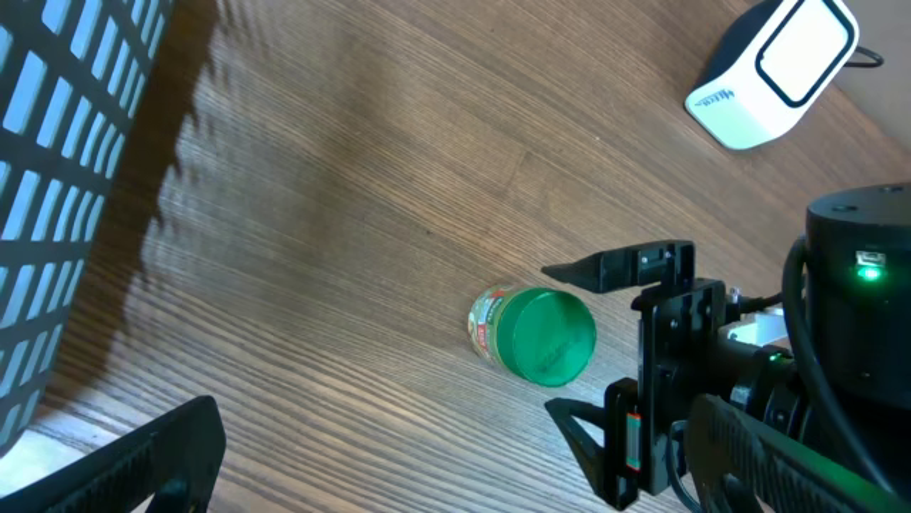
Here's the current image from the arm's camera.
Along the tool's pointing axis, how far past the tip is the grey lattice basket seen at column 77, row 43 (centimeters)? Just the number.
12
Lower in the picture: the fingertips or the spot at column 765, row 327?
the fingertips
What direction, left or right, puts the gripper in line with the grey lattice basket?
left
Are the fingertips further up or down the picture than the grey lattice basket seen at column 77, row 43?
down
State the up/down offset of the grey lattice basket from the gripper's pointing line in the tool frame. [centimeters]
up by 7
